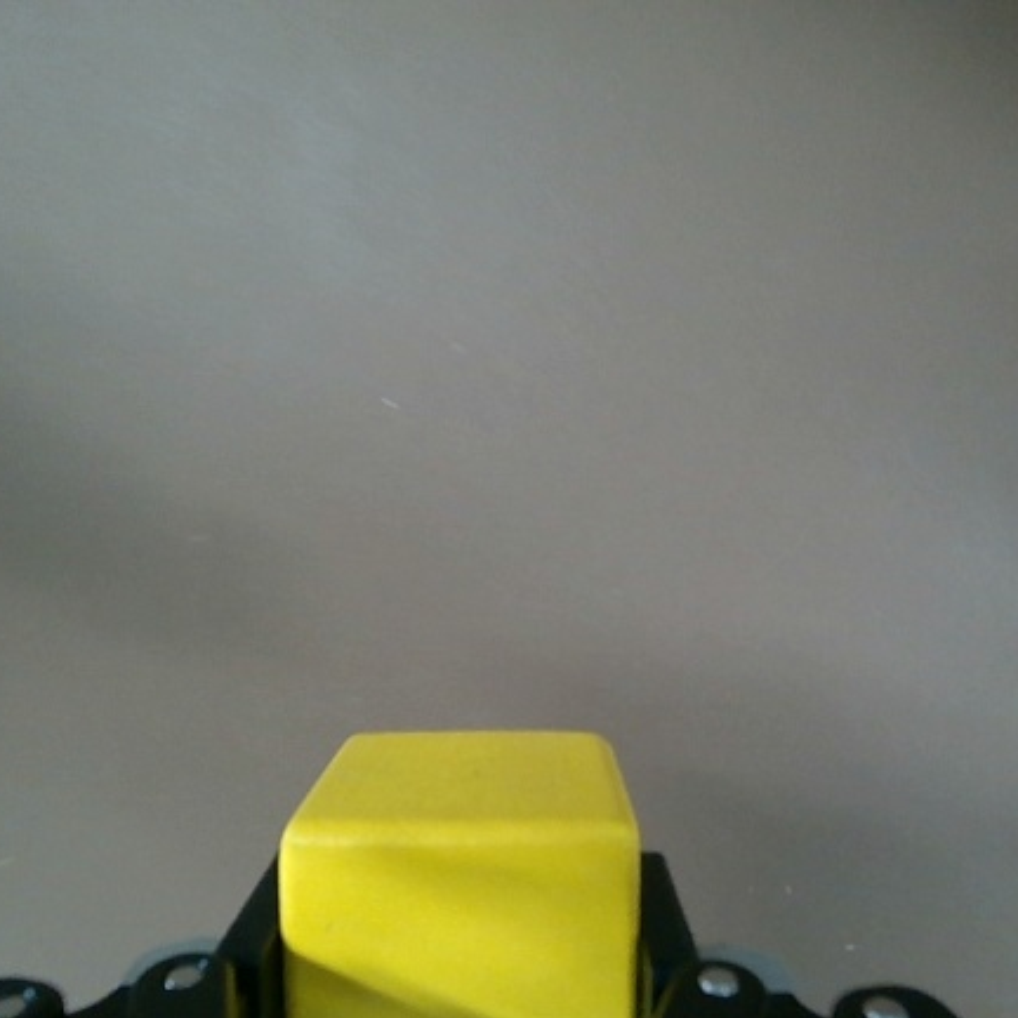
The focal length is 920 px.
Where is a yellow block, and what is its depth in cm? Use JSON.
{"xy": [455, 866], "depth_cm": 12.8}
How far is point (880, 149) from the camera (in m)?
0.330
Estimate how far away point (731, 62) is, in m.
0.329
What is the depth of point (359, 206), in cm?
34.2
